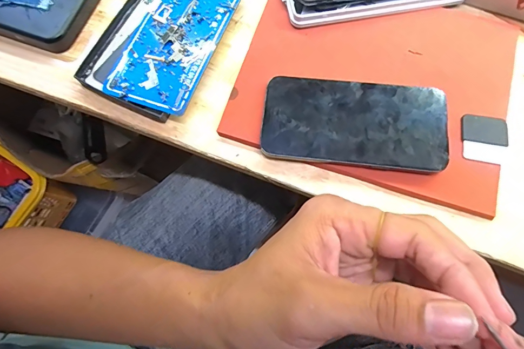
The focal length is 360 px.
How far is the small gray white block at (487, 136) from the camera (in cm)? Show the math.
Endpoints: (484, 116), (484, 162)
Actual size ≈ 4.1 cm
Size in pixels = 162 − 116 = 46 px
Depth = focal length × actual size ÷ size in pixels = 360 × 4.1 ÷ 46 = 32.1 cm
